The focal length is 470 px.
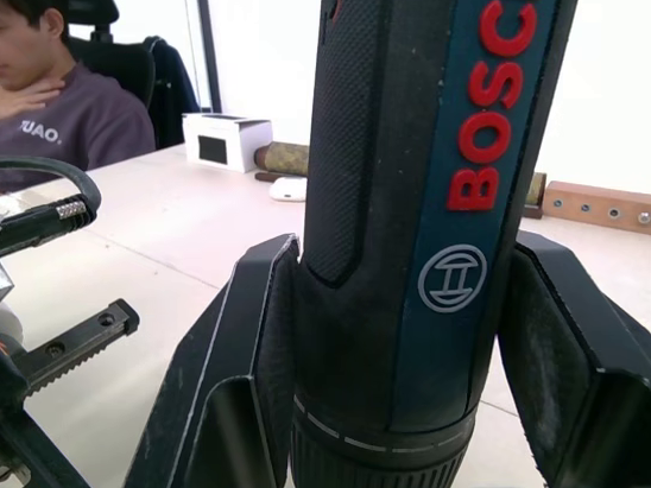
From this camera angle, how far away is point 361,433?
0.274 feet

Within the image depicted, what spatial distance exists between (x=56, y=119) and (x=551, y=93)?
1048 millimetres

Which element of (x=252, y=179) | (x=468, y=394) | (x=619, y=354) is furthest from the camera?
(x=252, y=179)

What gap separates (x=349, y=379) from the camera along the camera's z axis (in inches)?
3.12

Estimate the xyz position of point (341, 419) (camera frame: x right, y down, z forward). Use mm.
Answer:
(3, 31, 84)

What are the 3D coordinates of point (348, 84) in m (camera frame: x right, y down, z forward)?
(0.003, -0.022, 0.064)

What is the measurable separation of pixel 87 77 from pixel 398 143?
3.568 feet

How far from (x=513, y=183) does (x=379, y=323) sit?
0.029 metres

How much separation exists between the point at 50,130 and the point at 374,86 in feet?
3.393

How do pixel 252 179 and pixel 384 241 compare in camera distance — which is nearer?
pixel 384 241

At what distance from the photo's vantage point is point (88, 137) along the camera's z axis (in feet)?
3.136

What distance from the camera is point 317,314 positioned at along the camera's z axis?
0.078 metres

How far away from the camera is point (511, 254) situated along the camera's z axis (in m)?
0.074

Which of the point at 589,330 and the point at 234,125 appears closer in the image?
the point at 589,330

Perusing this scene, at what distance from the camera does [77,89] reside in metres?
0.945

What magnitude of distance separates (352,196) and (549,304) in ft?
0.107

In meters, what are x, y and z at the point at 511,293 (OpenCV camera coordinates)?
(0.032, 0.009, 0.081)

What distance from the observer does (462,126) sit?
0.200ft

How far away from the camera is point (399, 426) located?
8.2cm

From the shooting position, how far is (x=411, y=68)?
59 millimetres

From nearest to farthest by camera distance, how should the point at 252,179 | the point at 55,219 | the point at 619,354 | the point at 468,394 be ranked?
the point at 619,354 → the point at 468,394 → the point at 55,219 → the point at 252,179

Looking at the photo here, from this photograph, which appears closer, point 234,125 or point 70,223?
point 70,223

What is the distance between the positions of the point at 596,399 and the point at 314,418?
48 mm
